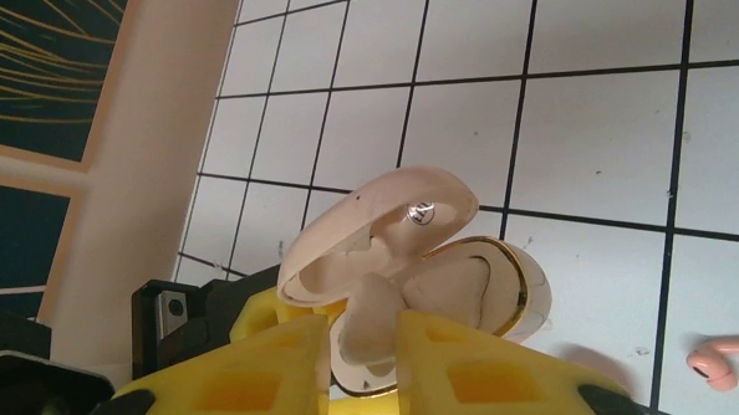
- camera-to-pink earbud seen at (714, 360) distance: 249 millimetres
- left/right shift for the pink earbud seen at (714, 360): 184 millimetres right
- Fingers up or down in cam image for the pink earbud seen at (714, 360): down
